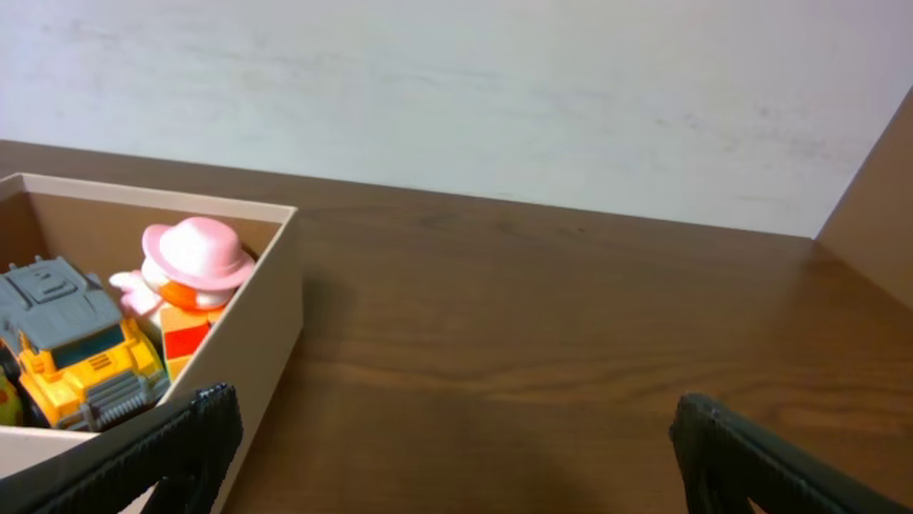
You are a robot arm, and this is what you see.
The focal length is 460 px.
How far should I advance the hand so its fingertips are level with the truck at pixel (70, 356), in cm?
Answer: 11.8 cm
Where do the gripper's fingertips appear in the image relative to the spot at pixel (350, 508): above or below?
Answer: above
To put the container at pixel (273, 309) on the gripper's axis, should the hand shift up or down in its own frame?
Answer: down
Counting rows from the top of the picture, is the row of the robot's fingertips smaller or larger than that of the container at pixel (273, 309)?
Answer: larger
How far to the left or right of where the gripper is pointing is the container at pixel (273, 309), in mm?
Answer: left 109 mm
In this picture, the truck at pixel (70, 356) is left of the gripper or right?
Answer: left
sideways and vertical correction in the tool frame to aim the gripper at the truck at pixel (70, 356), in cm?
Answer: left 19.5 cm, then down 7.3 cm
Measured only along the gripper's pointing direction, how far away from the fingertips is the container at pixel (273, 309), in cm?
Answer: 16.7 cm
